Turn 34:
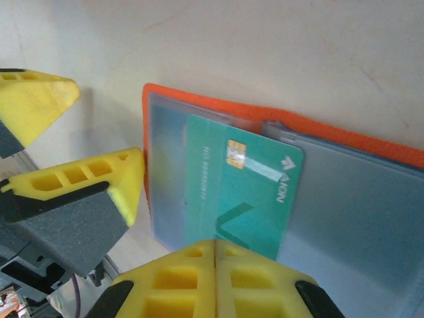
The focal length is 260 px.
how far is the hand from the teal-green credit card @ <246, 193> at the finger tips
1.2 inches.
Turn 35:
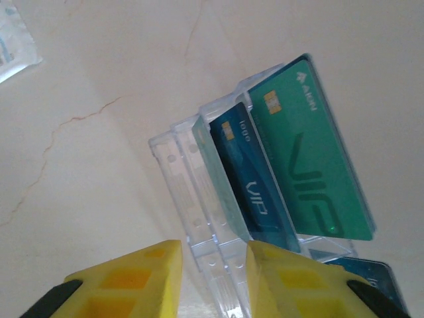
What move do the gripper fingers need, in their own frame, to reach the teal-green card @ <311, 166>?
Right by 1.9 inches / up by 0.5 inches / forward by 1.7 inches.
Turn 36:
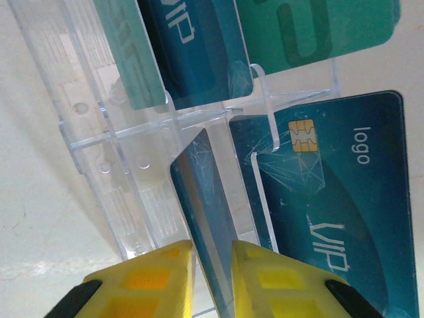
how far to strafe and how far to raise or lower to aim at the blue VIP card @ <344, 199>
Right by 1.7 inches / up by 0.9 inches.
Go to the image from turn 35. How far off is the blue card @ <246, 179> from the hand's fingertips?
2.7 inches.
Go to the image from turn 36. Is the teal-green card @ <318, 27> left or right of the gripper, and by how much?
Right by 1.1 inches.
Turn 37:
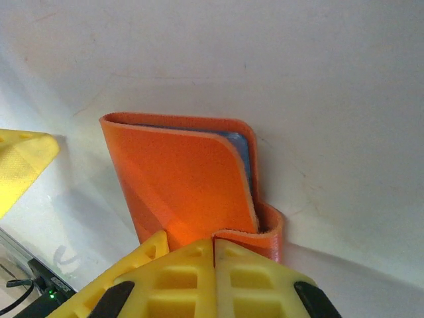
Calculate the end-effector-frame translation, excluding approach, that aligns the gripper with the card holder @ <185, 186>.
Left by 0.4 inches / up by 0.8 inches.
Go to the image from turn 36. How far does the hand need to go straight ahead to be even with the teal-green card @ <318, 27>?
0.4 inches.
